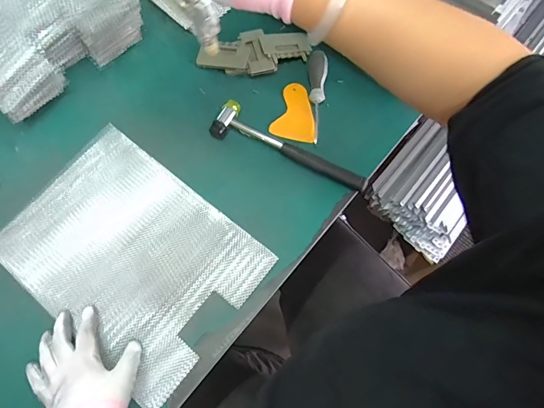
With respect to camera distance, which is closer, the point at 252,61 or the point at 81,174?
the point at 81,174

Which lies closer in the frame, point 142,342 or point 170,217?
point 142,342

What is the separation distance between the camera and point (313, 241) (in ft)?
1.74

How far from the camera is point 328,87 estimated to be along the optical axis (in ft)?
1.96

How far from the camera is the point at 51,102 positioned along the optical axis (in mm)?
580

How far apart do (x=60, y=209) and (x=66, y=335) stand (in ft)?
0.58

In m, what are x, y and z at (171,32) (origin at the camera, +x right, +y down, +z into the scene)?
(-0.174, -0.298, 0.633)

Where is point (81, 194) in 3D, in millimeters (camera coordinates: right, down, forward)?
(-279, -14, 524)

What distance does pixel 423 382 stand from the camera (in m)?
0.25

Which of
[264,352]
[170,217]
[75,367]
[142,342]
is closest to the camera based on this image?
[75,367]

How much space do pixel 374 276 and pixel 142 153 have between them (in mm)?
436

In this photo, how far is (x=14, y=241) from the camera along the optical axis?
1.602 ft

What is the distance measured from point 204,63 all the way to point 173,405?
503 mm

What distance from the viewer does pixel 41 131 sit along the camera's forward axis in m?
0.56

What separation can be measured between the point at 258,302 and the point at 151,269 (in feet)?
0.50

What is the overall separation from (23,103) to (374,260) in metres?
0.64

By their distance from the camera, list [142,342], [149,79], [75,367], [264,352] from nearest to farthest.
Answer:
[75,367] < [142,342] < [149,79] < [264,352]

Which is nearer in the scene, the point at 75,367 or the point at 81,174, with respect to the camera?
the point at 75,367

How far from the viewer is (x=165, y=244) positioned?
1.673ft

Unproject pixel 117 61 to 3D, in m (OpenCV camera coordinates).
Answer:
(-0.261, -0.240, 0.609)

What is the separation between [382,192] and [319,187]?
9.11 inches

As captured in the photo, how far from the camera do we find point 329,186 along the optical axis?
551mm

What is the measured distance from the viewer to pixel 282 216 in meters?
0.54
